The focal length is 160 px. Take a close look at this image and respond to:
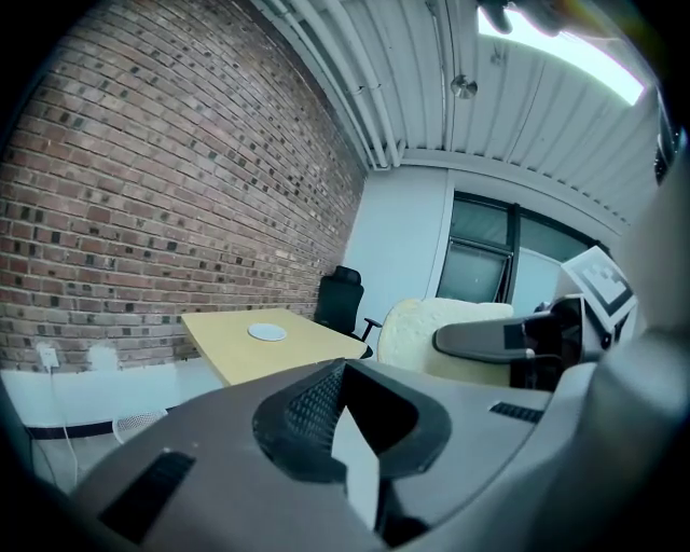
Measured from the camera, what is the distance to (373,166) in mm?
1915

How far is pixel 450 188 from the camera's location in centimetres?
169.6

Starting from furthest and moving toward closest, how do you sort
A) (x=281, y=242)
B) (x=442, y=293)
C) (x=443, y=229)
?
(x=442, y=293), (x=443, y=229), (x=281, y=242)

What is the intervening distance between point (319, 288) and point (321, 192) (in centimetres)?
98.7

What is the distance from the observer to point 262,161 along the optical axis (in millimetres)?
822

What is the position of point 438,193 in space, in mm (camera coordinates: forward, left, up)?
(1757, -1174, 1072)

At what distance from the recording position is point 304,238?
1.370m

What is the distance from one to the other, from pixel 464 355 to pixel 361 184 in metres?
2.376

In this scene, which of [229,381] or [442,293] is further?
[442,293]

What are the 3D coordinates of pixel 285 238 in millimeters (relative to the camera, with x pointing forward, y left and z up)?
(1180, 456, 301)

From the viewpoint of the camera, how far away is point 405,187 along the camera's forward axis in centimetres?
191.6

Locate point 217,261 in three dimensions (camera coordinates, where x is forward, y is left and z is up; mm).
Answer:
(764, 707, 93)

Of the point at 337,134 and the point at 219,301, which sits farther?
the point at 337,134

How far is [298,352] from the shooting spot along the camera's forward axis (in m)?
0.565

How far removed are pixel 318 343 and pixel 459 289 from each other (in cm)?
197.4

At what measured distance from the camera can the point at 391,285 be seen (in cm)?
185.9

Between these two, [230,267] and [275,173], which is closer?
[230,267]

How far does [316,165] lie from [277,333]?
1350 millimetres

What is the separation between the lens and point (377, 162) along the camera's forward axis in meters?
1.866

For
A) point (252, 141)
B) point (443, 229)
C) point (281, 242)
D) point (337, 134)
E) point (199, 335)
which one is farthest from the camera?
point (443, 229)

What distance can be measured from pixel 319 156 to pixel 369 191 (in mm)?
1037

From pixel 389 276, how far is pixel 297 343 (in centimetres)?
147.5

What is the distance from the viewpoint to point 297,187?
113.3 cm
